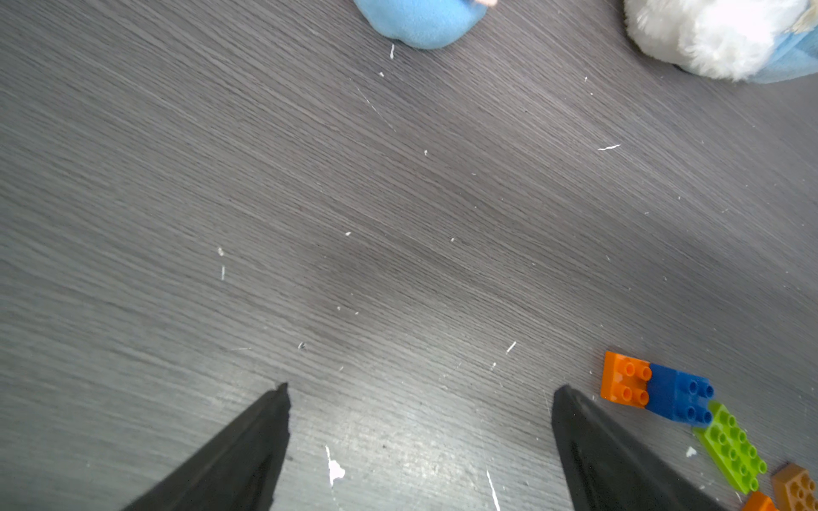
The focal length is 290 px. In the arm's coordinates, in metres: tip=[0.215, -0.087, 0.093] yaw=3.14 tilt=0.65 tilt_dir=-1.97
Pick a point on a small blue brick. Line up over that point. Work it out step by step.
Small blue brick: at (680, 392)
Going straight down, the gripper lands at: (376, 354)
Gap right in the image ≈ 0.204 m
Gap up in the image ≈ -0.032 m
Image right, in the arm's axes = (cos(yaw), sin(yaw)) = (cos(3.14), sin(3.14)) = (-1.000, 0.002)
Image up, in the arm's axes = (-sin(yaw), cos(yaw)) = (-0.002, -1.000)
Move = gap right * image right + gap up * image up = 0.204 * (-1.000, 0.002) + (-0.032) * (-0.002, -1.000) = (-0.204, 0.032) m
New position = tip + move = (0.215, -0.087) + (-0.204, 0.032) = (0.011, -0.055) m
Length of the move = sqrt((-0.204)^2 + 0.032^2) = 0.206 m
Lined up before moving (within 0.02 m)? 0.206 >= 0.02, so no
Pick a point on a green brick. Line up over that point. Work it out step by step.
Green brick: at (734, 453)
Going straight down, the gripper lands at: (376, 354)
Gap right in the image ≈ 0.282 m
Gap up in the image ≈ -0.088 m
Image right, in the arm's axes = (cos(yaw), sin(yaw)) = (cos(3.14), sin(3.14)) = (-1.000, 0.002)
Image up, in the arm's axes = (-sin(yaw), cos(yaw)) = (-0.002, -1.000)
Move = gap right * image right + gap up * image up = 0.282 * (-1.000, 0.002) + (-0.088) * (-0.002, -1.000) = (-0.282, 0.089) m
New position = tip + move = (0.215, -0.087) + (-0.282, 0.089) = (-0.067, 0.002) m
Length of the move = sqrt((-0.282)^2 + 0.089^2) = 0.296 m
Lined up before moving (within 0.02 m)? 0.296 >= 0.02, so no
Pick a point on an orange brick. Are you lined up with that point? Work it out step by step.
Orange brick: at (626, 375)
Going straight down, the gripper lands at: (376, 354)
Gap right in the image ≈ 0.176 m
Gap up in the image ≈ -0.023 m
Image right, in the arm's axes = (cos(yaw), sin(yaw)) = (cos(3.14), sin(3.14)) = (-1.000, 0.002)
Image up, in the arm's axes = (-sin(yaw), cos(yaw)) = (-0.002, -1.000)
Move = gap right * image right + gap up * image up = 0.176 * (-1.000, 0.002) + (-0.023) * (-0.002, -1.000) = (-0.176, 0.023) m
New position = tip + move = (0.215, -0.087) + (-0.176, 0.023) = (0.039, -0.064) m
Length of the move = sqrt((-0.176)^2 + 0.023^2) = 0.177 m
Lined up (within 0.02 m)? 0.177 >= 0.02, so no
